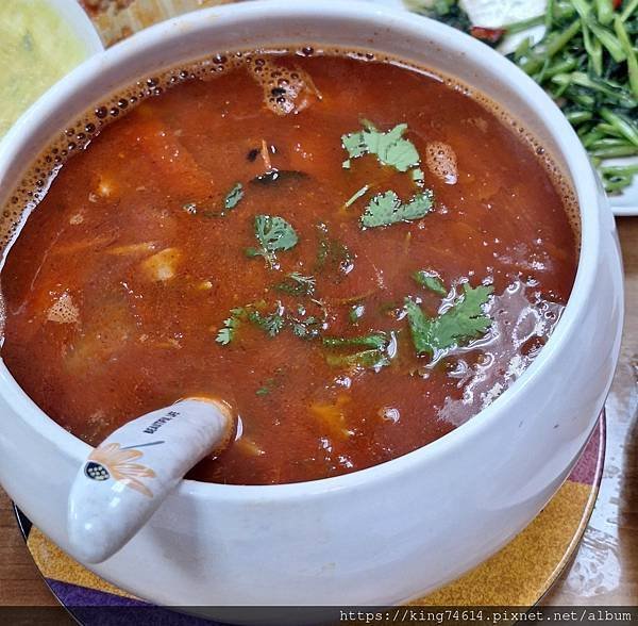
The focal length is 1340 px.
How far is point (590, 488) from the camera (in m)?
0.558
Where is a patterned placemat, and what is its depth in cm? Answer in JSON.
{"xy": [471, 590], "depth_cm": 53.3}
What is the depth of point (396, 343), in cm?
49.6
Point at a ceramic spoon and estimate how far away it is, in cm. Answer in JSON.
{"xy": [139, 472], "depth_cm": 39.2}
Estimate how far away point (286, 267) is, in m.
0.524
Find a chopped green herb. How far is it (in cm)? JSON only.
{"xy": [450, 322], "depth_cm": 49.7}
